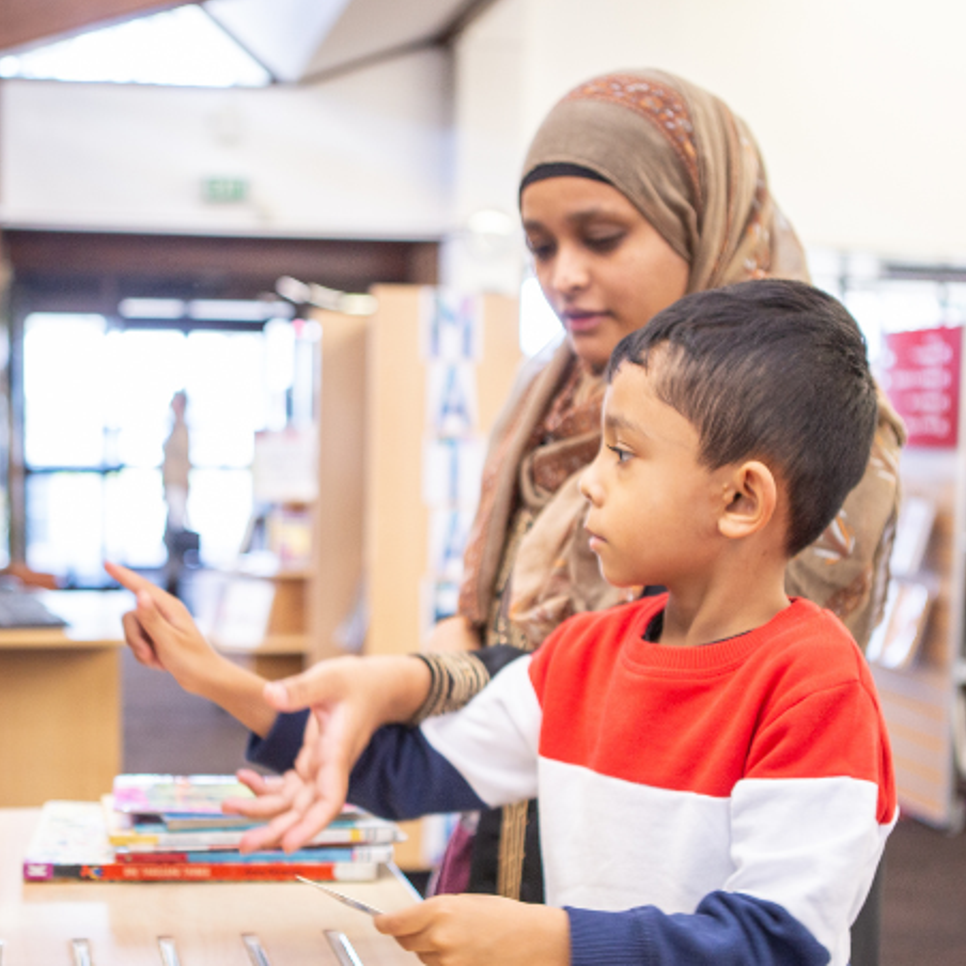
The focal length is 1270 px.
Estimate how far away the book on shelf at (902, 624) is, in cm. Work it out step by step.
Edge pixels: (917, 583), (885, 667)
Real size ≈ 32.0 cm
Apparent size = sqrt((917 - 885)^2 + (667 - 583)^2) = 90 px
Distance from the camera = focal length * real size / apparent size = 1270 * 32.0 / 90 = 451.6 cm
